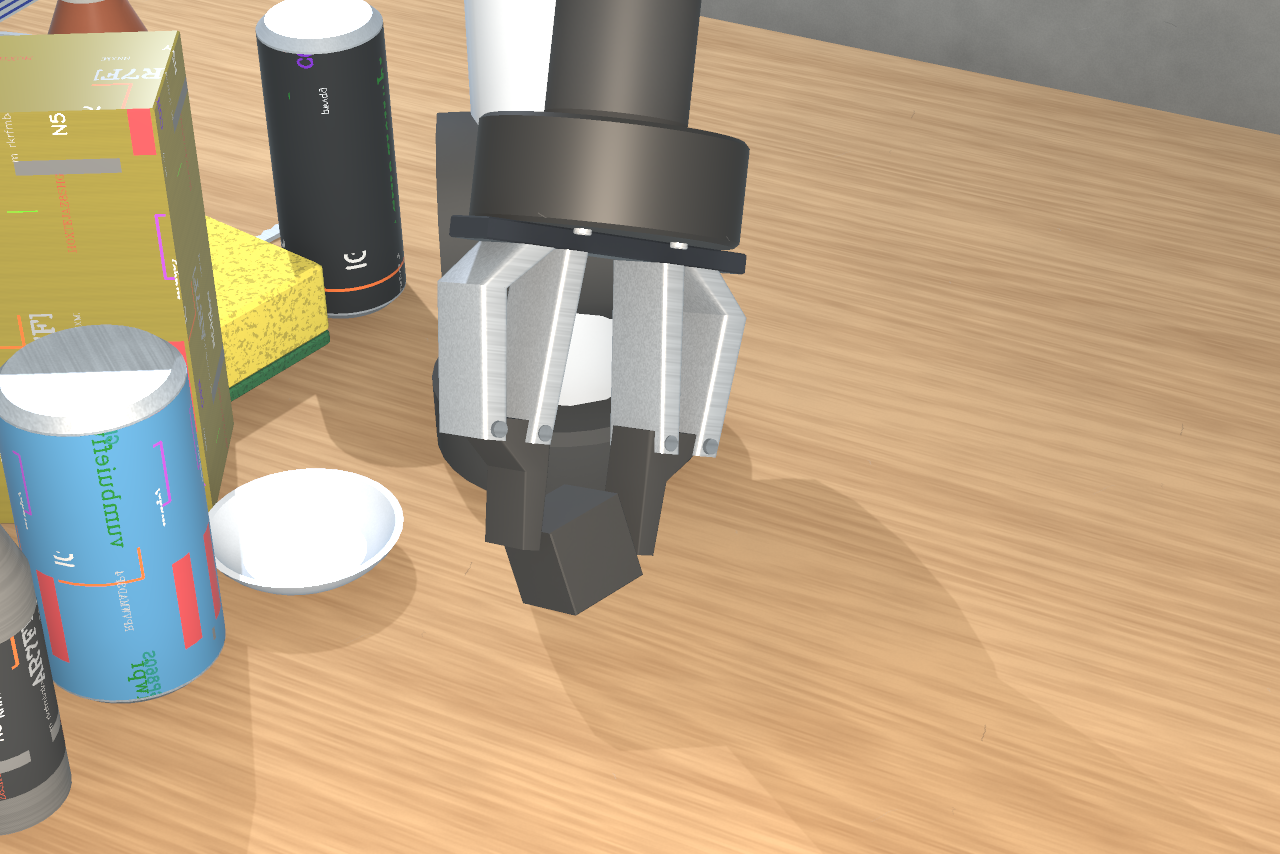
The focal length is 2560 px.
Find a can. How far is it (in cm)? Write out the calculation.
Position in the image: (112, 511)
Opposite edges: (81, 326), (136, 702)
Span in pixels = √((136 − 81)² + (702 − 326)²) = 380 px
Real span ≈ 13.4 cm
Distance = focal length × real span / span in pixels = 2560 × 13.4 / 380 = 90.3 cm
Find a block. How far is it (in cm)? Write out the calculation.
Position in the image: (577, 552)
Opposite edges: (512, 568), (628, 530)
Span in pixels = √((628 − 512)² + (568 − 530)²) = 122 px
Real span ≈ 3.4 cm
Distance = focal length × real span / span in pixels = 2560 × 3.4 / 122 = 71.3 cm
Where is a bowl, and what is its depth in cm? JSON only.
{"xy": [304, 530], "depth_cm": 98.4}
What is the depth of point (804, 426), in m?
1.042
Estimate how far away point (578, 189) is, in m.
0.674
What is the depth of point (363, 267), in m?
1.105
